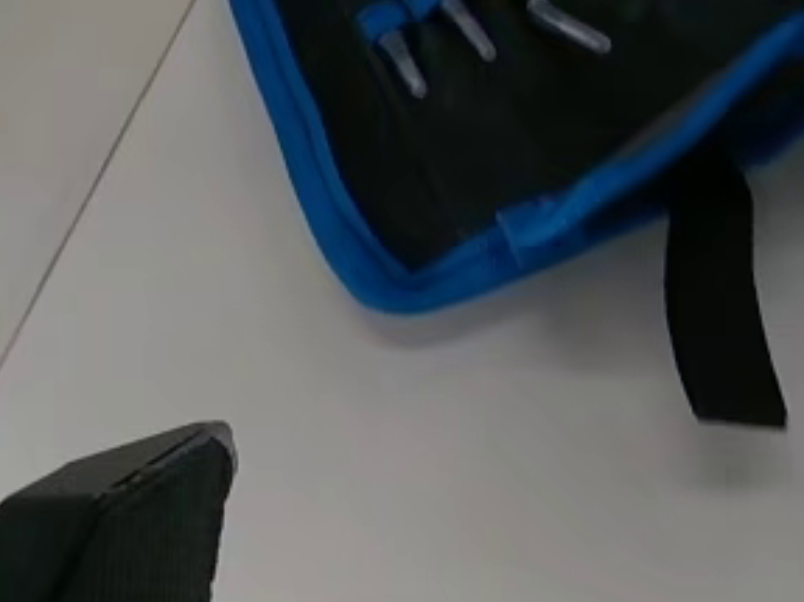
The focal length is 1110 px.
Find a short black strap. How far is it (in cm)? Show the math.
Position in the image: (710, 281)
Endpoints: (667, 302), (756, 288)
Size in the image = √((756 − 667)² + (302 − 288)²) = 90 px
Actual size ≈ 1.4 cm
Distance = focal length × actual size / size in the image = 1110 × 1.4 / 90 = 17.3 cm
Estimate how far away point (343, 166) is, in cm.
23.0
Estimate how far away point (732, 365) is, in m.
0.17
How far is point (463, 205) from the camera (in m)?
0.21
